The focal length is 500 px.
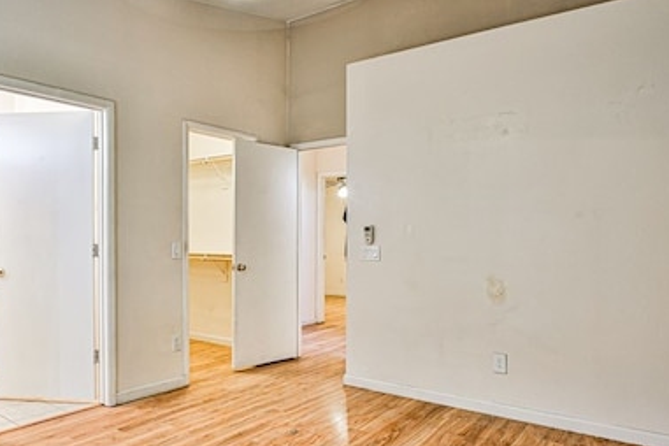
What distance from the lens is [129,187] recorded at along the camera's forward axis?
3.58 m

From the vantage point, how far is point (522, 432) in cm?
325

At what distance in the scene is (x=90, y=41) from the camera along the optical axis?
3366mm

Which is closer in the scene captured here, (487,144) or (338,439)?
(338,439)

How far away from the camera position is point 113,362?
11.2ft

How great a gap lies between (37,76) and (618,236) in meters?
3.71

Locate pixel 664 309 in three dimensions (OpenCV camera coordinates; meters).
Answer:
(1.83, 0.50, 3.07)

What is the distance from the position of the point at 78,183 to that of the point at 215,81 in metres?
1.48

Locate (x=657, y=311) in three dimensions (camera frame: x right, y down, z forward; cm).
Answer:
(180, 51, 309)

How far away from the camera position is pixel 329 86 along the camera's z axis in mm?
4803

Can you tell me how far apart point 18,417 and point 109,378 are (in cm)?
65

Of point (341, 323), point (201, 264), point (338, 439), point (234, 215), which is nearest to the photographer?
point (338, 439)

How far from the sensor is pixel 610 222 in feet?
10.6

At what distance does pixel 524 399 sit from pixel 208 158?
4077 millimetres

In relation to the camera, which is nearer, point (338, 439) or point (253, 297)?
point (338, 439)

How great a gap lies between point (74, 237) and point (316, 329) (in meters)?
3.97

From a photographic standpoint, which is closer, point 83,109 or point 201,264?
point 83,109

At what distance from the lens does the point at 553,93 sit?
3.42 meters

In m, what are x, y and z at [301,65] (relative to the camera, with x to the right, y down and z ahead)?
(-0.35, -1.52, 4.96)

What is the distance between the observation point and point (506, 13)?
12.8 feet

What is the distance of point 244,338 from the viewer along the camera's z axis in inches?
176

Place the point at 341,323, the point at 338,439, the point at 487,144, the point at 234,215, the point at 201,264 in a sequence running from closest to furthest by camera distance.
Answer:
the point at 338,439 < the point at 487,144 < the point at 234,215 < the point at 201,264 < the point at 341,323

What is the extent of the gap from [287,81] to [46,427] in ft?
12.1
